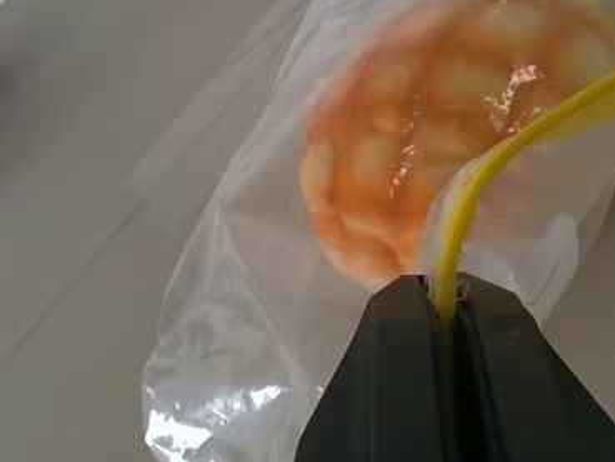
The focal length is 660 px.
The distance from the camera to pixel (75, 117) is 15.6 in.
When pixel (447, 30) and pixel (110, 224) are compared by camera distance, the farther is pixel (110, 224).
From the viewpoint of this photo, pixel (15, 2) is 24.0 in away.
